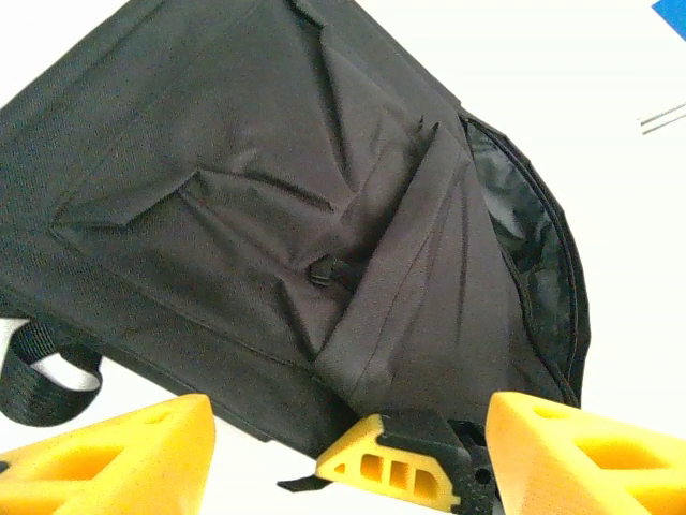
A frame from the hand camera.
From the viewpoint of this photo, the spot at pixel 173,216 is 20.3 centimeters away.
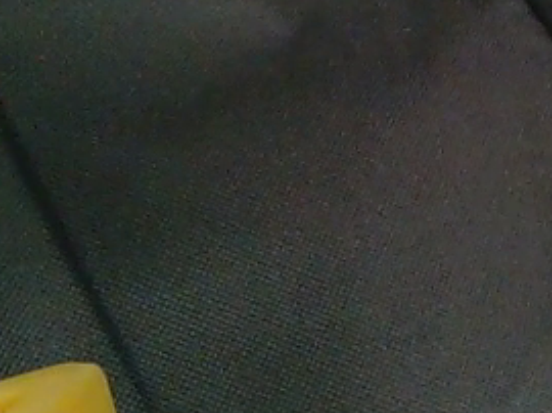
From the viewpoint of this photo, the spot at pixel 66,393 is 9.3 centimeters away.
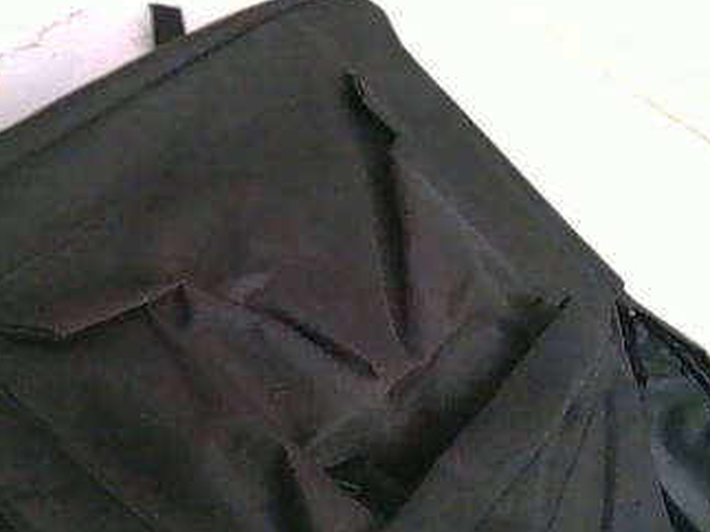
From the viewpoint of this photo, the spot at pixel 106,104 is 31.7 centimeters away.
